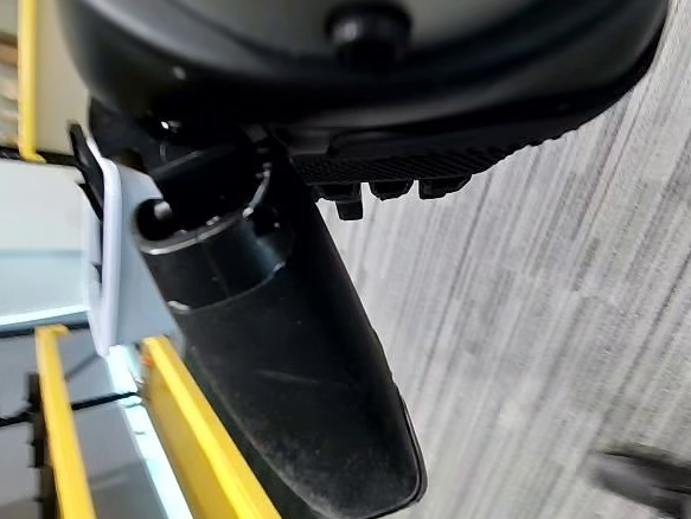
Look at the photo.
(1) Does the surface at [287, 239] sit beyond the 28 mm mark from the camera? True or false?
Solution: true
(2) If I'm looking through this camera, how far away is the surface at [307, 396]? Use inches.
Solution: 2.5 in
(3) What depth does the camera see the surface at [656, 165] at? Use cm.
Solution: 48.1 cm
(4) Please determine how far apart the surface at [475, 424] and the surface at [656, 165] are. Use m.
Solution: 0.526 m
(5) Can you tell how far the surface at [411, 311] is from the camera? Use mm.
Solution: 817 mm
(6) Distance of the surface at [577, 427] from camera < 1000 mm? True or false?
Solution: true
